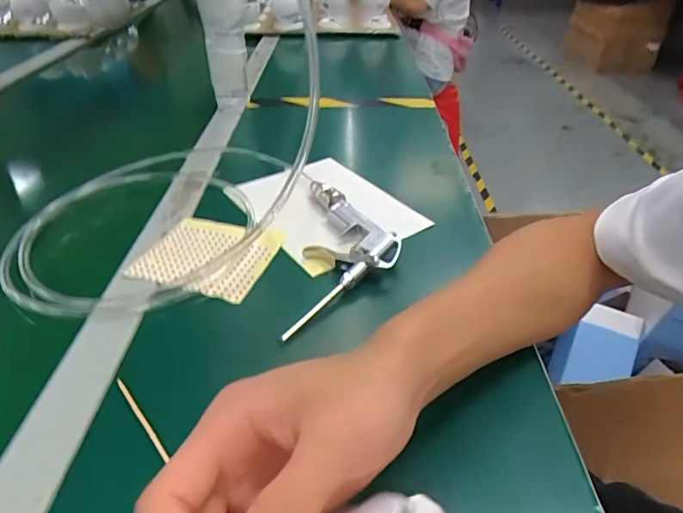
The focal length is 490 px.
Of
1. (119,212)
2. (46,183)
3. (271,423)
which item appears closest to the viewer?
(271,423)

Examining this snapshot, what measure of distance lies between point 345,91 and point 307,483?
4.164 feet

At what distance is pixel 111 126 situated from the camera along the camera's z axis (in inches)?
60.06

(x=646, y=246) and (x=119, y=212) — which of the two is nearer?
(x=646, y=246)

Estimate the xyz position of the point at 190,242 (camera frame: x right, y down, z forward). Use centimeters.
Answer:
(-14.5, -1.4, 47.2)

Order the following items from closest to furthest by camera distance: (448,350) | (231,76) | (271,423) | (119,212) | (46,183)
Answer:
(271,423) < (448,350) < (119,212) < (231,76) < (46,183)

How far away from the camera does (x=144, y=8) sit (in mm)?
1504

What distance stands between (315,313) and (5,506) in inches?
8.61

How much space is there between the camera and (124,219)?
0.530 m

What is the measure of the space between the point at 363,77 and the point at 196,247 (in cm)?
101.8

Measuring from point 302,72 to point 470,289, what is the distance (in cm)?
98.6

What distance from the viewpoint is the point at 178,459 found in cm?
17.9

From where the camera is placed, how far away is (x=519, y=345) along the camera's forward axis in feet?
1.092

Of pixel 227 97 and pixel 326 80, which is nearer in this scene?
pixel 227 97

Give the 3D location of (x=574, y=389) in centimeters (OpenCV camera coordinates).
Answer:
(30.1, 17.2, 63.6)

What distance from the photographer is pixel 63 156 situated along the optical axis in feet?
4.874

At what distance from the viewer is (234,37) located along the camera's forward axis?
0.719 metres

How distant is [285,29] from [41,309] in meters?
1.047

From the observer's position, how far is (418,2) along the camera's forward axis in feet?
5.082

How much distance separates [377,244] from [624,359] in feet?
2.350

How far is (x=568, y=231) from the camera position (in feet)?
1.229

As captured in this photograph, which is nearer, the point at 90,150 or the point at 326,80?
the point at 326,80

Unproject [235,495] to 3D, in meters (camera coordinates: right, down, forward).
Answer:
(-0.042, 0.095, 0.196)
